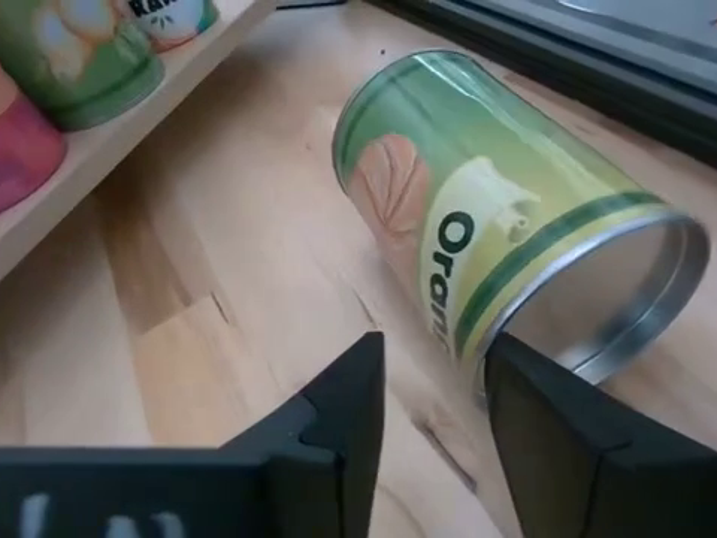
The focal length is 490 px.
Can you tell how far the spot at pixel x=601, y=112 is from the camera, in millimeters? roughly 214 mm
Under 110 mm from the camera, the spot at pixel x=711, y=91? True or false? false
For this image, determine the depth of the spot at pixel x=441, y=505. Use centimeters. roughly 13.0 cm
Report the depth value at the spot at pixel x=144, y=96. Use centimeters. roughly 24.1 cm
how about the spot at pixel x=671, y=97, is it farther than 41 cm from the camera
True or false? false
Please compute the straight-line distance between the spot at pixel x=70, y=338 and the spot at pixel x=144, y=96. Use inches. roughly 4.7 in
